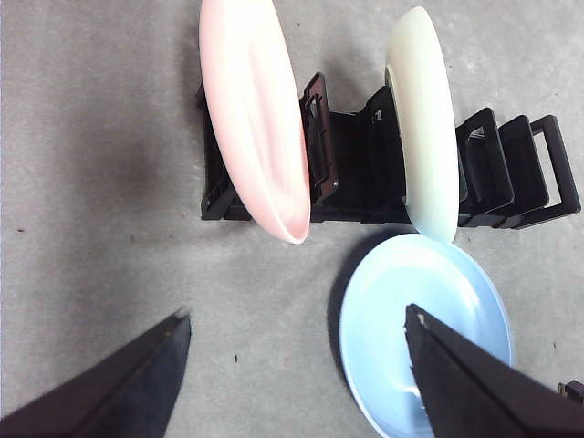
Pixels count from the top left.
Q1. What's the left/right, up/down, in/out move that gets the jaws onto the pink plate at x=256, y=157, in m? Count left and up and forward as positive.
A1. 0.023, 0.025, 0.114

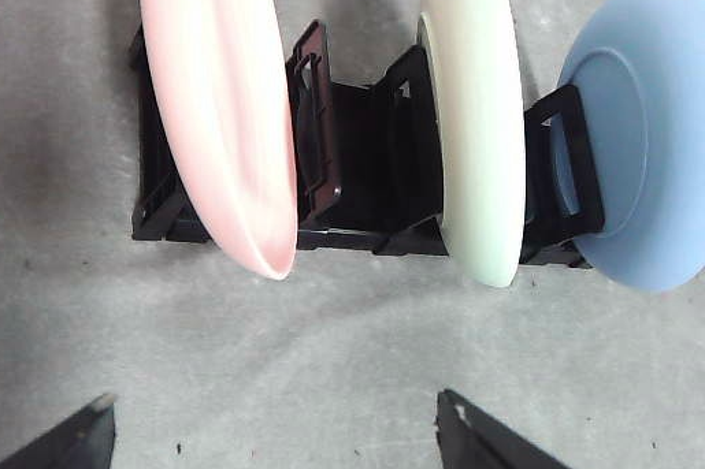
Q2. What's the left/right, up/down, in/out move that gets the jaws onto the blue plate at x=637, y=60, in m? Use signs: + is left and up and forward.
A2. -0.212, 0.054, 0.284

